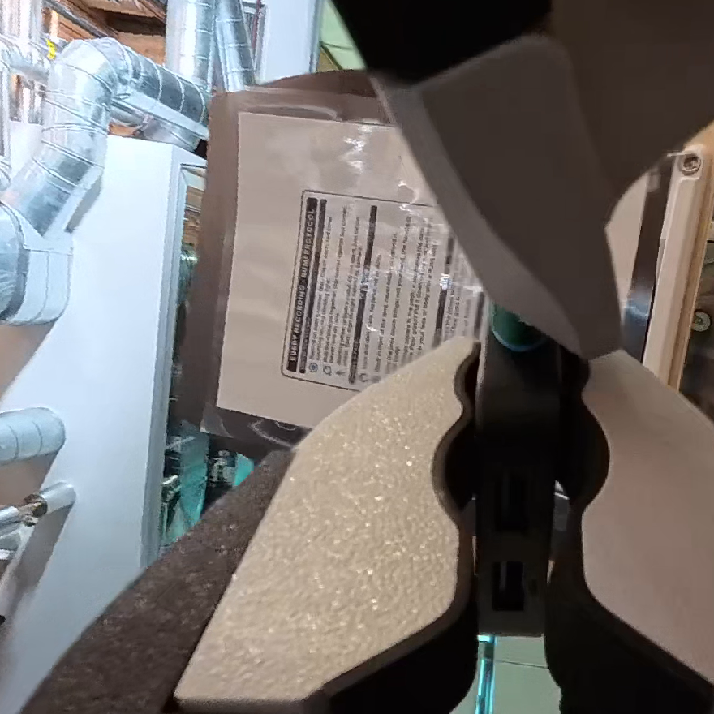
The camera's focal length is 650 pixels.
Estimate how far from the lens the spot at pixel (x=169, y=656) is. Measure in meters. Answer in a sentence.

Along the camera's viewing axis, the spot at pixel (x=169, y=656) is 0.072 m out.

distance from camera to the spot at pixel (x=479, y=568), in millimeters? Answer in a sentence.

The range from the camera to the spot at pixel (x=479, y=568) is 109 mm.

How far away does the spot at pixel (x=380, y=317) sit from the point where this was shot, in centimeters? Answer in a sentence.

In camera coordinates, the spot at pixel (x=380, y=317) has a depth of 44.2 cm.

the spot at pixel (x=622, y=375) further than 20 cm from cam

No

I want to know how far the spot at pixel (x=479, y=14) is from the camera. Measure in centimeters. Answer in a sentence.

In camera coordinates, the spot at pixel (x=479, y=14) has a depth of 5.0 cm.

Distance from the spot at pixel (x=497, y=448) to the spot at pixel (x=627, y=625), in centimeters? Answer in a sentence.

The Euclidean distance from the spot at pixel (x=627, y=625) to the spot at pixel (x=497, y=448) measures 3.8 cm.

